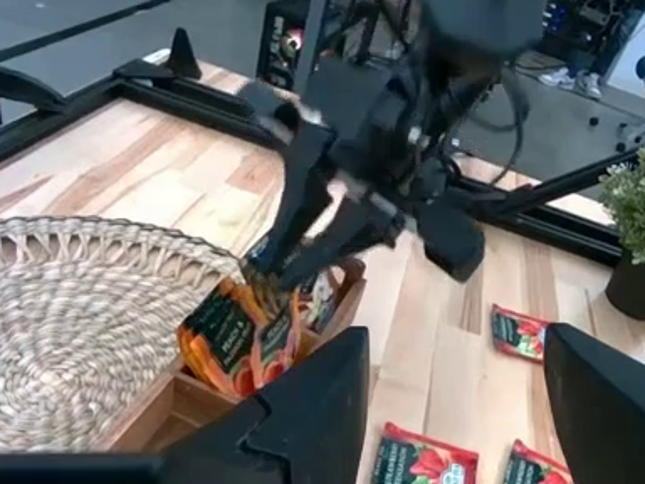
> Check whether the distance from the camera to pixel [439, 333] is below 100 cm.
yep
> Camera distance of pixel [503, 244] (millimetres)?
I'd say 654 mm.
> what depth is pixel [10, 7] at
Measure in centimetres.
Pixel [10, 7] sits about 297.7 cm away.
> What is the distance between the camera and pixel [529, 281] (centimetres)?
It's about 60.2 cm away.
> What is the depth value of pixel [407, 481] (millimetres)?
371 mm.
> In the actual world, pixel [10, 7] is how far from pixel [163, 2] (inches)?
About 35.0 in apart.
